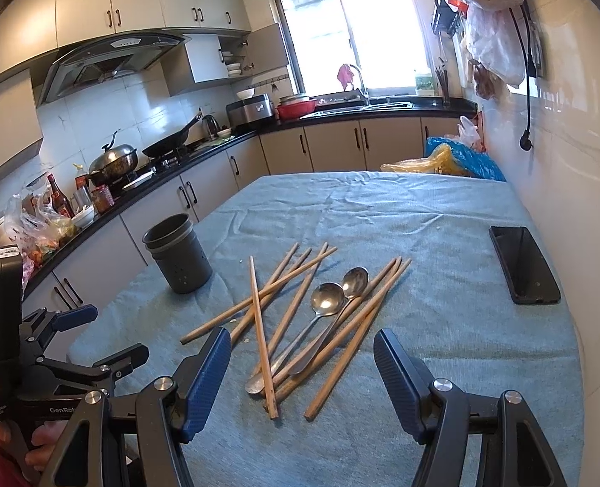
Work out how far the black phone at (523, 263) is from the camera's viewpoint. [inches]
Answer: Approximately 9.9 inches.
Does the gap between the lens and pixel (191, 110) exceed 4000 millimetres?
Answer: No.
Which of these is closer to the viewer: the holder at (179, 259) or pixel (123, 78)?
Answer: The holder at (179, 259) is nearer the lens.
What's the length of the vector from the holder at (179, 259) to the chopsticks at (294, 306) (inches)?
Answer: That's roughly 7.0 inches.
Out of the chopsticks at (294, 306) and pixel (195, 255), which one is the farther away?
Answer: Pixel (195, 255) is the farther one.
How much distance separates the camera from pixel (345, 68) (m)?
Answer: The depth is 1.498 metres.
